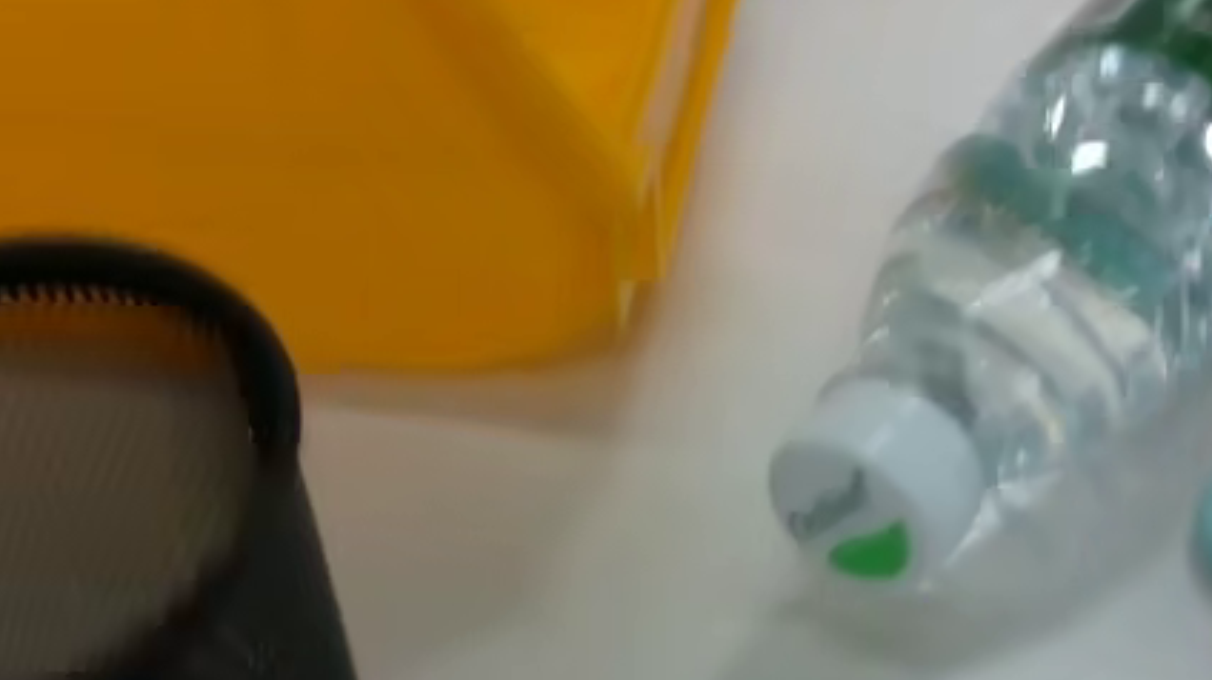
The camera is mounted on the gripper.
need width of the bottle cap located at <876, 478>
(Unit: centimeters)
3.1 cm
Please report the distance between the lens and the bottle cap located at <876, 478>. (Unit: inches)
10.7 in
